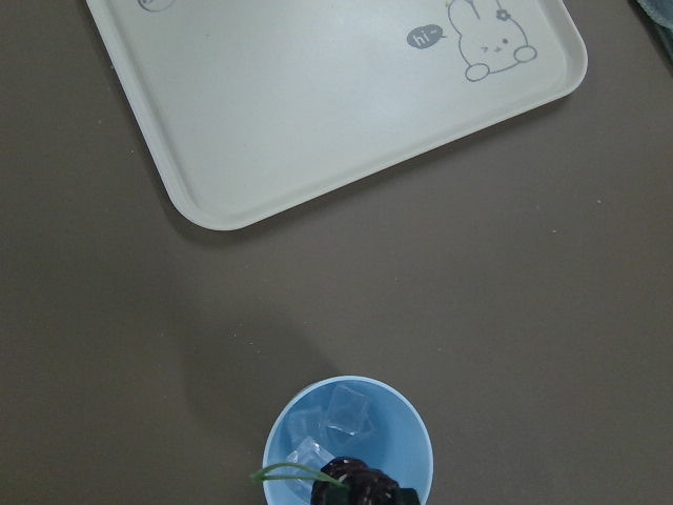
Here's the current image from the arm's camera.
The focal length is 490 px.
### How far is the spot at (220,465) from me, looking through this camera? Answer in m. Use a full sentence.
The spot at (220,465) has a depth from the camera of 0.285 meters.

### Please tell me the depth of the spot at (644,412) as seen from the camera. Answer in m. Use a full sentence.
The spot at (644,412) is at a depth of 0.324 meters.

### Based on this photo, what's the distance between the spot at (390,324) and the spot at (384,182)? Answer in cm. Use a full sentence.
The spot at (390,324) and the spot at (384,182) are 9.4 centimeters apart.

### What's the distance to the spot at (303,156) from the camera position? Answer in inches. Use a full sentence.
The estimated depth of the spot at (303,156) from the camera is 12.6 inches.

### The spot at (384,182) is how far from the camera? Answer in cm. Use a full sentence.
In this image, the depth of the spot at (384,182) is roughly 32.5 centimeters.

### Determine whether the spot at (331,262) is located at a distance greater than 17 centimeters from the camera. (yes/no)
Yes

